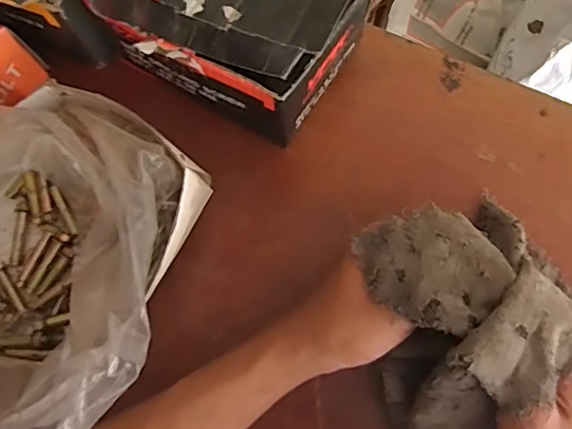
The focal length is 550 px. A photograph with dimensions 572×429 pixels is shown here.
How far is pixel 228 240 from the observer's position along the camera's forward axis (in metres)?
0.429

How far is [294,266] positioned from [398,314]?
107 millimetres

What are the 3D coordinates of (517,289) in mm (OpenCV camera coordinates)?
(134, 42, 315)

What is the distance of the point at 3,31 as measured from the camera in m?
0.402

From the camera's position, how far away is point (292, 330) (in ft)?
1.166

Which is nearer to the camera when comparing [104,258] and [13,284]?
[104,258]

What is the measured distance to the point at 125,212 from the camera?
14.17 inches

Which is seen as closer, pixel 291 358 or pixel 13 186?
pixel 291 358

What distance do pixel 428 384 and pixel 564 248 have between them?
165mm

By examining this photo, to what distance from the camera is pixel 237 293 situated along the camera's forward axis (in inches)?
16.64

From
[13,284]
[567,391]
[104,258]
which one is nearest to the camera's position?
[567,391]

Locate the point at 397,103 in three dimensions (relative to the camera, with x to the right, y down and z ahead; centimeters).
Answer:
(9.4, -9.4, 44.7)

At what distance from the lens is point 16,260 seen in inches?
16.90

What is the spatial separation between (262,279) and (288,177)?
3.13 inches

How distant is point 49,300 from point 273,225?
0.531 feet

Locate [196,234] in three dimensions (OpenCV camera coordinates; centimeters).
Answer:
(-6.5, 1.3, 43.3)

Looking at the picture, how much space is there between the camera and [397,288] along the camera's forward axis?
334 millimetres

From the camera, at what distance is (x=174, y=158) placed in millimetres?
379

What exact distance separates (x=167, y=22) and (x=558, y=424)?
0.337 meters

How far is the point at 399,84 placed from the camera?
1.481 feet

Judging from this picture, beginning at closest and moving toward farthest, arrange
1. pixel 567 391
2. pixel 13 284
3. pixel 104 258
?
1. pixel 567 391
2. pixel 104 258
3. pixel 13 284

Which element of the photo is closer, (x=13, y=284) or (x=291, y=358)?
(x=291, y=358)
